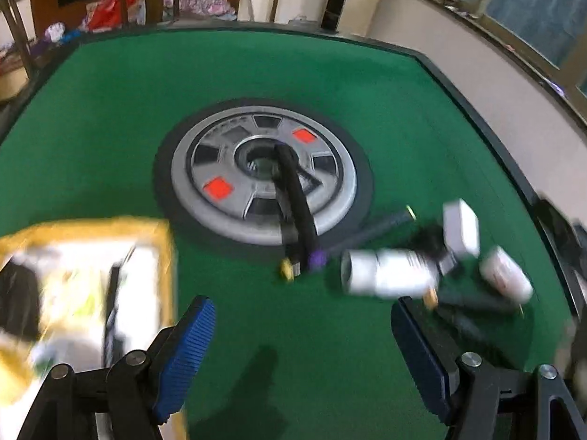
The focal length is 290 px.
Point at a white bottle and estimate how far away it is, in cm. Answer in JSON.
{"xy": [387, 274], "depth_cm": 21.2}
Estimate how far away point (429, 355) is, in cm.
7.3
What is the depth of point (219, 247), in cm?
22.8
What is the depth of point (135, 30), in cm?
44.3
